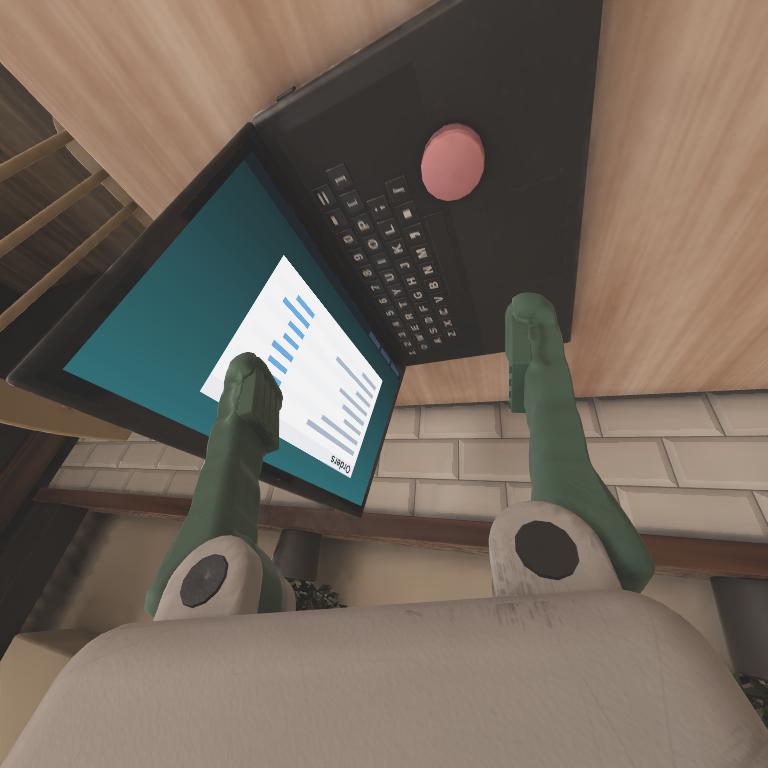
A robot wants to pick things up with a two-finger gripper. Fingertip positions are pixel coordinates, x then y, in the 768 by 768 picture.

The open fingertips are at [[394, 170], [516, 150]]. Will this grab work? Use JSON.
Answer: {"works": true}

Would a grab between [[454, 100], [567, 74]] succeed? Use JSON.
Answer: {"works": false, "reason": "misses"}

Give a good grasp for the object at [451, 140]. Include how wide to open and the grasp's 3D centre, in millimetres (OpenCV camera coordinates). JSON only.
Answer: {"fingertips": [[408, 165], [499, 152]], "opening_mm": 65, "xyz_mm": [50, -165, 227]}

